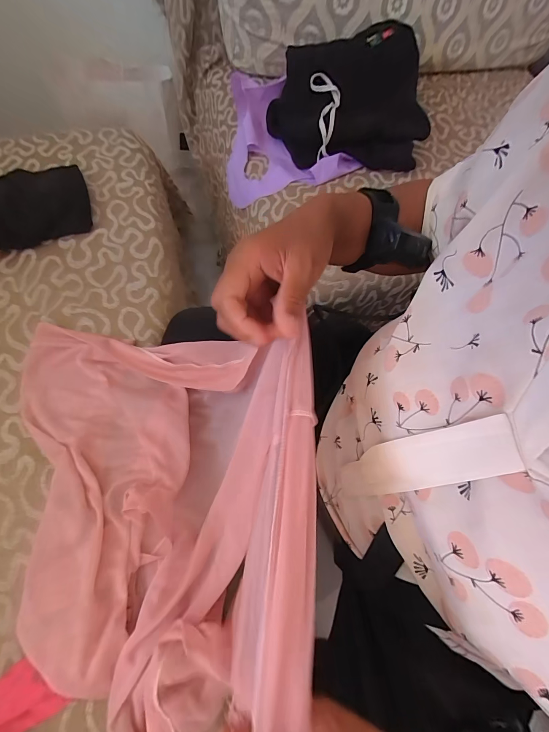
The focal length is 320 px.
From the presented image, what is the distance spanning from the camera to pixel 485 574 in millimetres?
206

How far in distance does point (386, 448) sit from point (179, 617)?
268 mm

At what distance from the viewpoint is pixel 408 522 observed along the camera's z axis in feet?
0.93

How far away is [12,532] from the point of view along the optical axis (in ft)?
1.19

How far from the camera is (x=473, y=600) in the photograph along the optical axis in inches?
8.33

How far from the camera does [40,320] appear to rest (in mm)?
463

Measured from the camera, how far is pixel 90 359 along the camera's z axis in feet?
1.43

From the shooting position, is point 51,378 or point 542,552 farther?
point 51,378

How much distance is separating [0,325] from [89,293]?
12.7 centimetres

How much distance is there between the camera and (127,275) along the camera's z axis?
515mm

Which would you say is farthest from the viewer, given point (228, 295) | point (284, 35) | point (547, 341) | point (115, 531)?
point (284, 35)

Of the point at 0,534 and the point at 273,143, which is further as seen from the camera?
the point at 273,143

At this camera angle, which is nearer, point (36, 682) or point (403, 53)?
point (36, 682)

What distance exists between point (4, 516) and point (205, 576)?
0.24m

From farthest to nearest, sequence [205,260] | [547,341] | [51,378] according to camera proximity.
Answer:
[205,260]
[51,378]
[547,341]

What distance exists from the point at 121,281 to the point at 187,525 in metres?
0.37

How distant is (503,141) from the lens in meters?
0.22

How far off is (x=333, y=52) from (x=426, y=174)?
10.64 inches

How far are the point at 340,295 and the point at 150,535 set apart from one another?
45.1cm

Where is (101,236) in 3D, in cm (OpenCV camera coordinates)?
(-28.6, -21.5, 53.5)

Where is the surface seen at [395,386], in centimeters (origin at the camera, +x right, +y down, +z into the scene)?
(10.2, 1.7, 27.0)

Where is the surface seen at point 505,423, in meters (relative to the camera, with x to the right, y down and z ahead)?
(0.139, 0.034, 0.194)

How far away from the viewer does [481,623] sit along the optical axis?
20.9 centimetres
